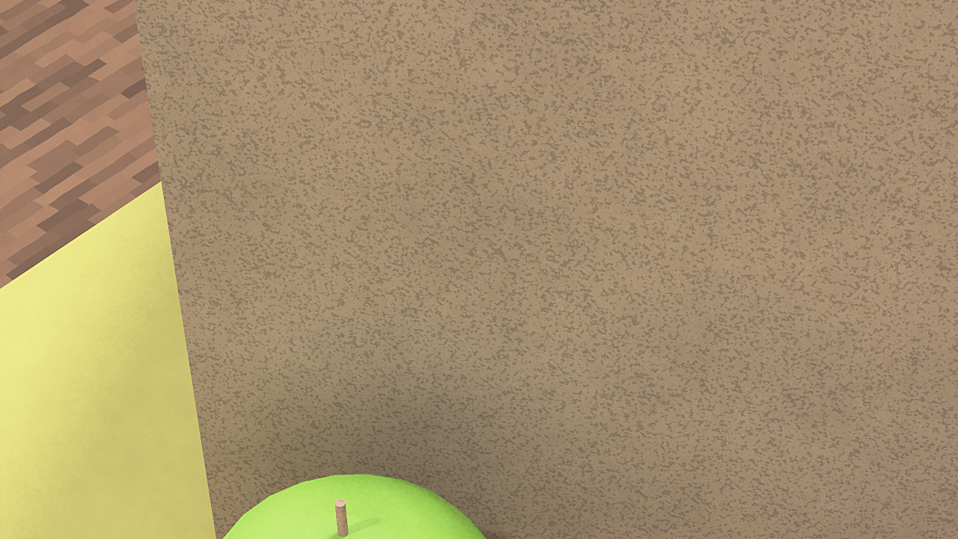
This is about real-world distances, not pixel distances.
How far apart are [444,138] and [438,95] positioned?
0.012 meters

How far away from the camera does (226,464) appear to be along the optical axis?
65.2 cm

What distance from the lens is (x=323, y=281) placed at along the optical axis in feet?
1.969

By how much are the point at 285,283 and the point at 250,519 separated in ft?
0.188

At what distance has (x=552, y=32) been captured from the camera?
0.536 meters

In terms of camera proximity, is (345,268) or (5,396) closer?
(345,268)

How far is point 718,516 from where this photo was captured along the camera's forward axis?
0.621 meters

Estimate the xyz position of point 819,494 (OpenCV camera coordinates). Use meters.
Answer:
(0.082, 0.054, 0.608)

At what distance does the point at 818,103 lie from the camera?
0.531 m

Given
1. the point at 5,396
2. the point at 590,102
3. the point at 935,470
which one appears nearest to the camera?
the point at 590,102

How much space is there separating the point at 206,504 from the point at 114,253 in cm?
11.3

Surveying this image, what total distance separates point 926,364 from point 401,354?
4.98 inches

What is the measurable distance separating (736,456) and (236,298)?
0.416ft

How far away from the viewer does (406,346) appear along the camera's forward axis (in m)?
0.608

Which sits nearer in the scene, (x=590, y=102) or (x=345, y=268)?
(x=590, y=102)

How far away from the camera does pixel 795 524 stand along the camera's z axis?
0.616 m

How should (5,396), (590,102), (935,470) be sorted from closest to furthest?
(590,102), (935,470), (5,396)

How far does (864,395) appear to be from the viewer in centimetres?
58.3

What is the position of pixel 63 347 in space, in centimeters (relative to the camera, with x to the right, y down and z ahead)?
(-12.2, 2.3, 73.8)

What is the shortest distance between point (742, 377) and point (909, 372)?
3.9 cm

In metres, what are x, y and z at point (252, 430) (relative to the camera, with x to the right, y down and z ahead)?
(-0.058, 0.041, 0.641)

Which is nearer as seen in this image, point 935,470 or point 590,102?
point 590,102

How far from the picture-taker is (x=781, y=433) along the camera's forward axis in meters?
0.597
